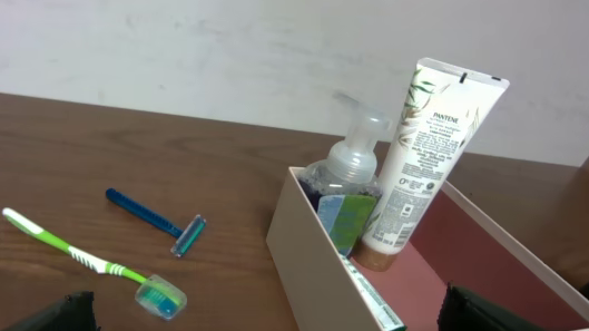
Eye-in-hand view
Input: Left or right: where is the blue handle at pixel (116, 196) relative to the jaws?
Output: left
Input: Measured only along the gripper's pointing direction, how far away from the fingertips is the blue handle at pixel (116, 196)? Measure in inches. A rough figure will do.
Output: around 10 inches
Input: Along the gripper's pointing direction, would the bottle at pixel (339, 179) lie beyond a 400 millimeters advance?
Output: no
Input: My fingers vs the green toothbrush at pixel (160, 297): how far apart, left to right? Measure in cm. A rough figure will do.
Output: left: 8 centimeters
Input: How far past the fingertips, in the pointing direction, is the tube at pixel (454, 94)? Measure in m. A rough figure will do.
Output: around 0.23 meters
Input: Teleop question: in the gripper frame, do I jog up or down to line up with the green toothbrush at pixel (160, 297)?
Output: down
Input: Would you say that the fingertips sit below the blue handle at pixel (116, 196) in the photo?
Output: yes
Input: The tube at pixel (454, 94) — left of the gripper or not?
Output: no
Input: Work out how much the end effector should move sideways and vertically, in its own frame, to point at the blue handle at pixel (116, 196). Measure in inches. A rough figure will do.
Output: left: 6 inches, down: 4 inches
